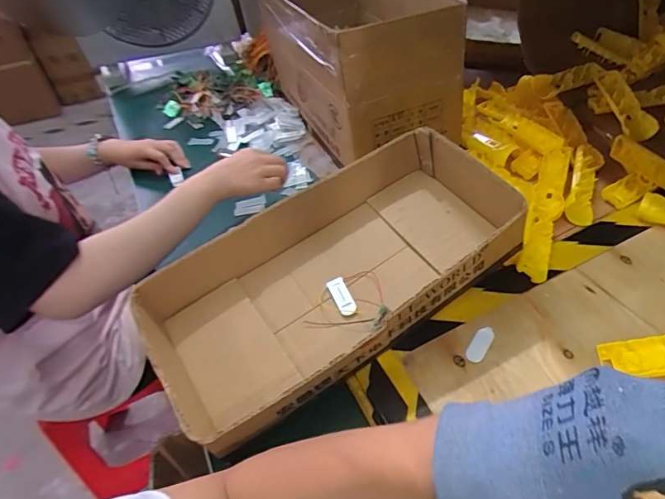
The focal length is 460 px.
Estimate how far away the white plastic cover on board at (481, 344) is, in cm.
52.6
